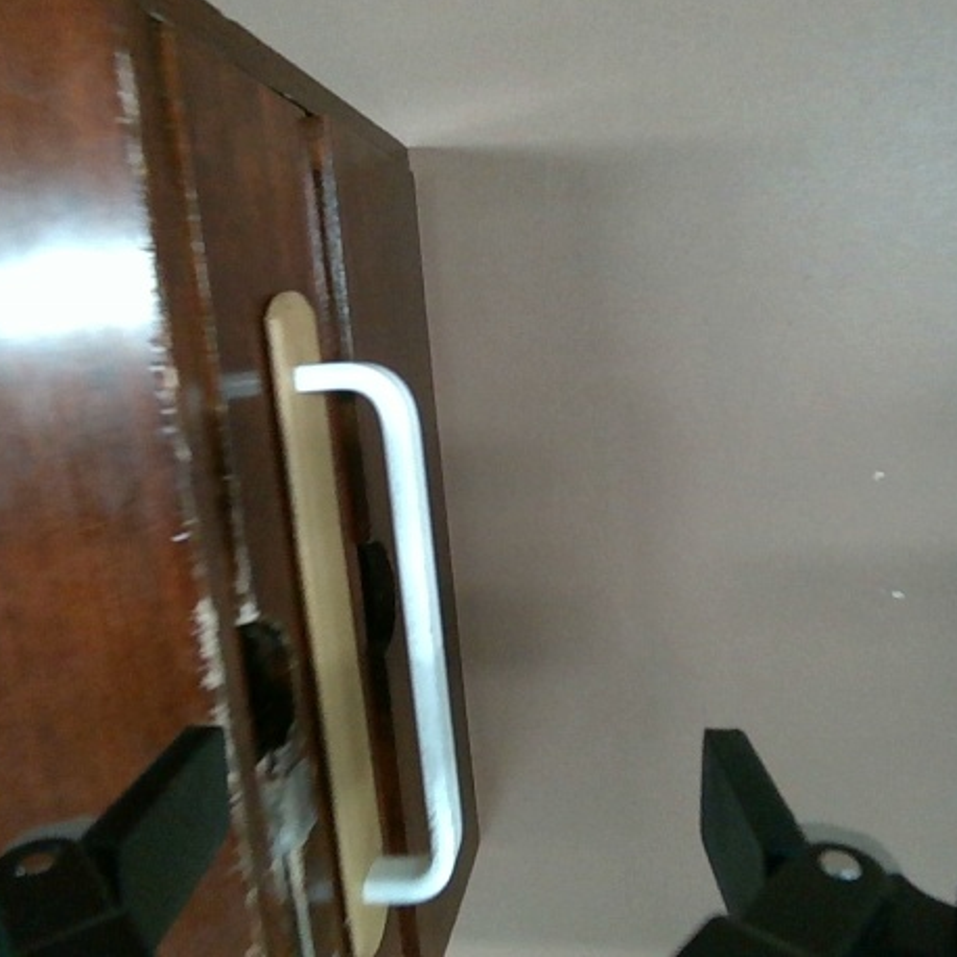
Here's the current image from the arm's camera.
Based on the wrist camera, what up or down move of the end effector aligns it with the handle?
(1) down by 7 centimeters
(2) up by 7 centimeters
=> (1) down by 7 centimeters
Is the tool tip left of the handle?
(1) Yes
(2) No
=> (2) No
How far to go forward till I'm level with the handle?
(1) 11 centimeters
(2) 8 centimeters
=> (2) 8 centimeters
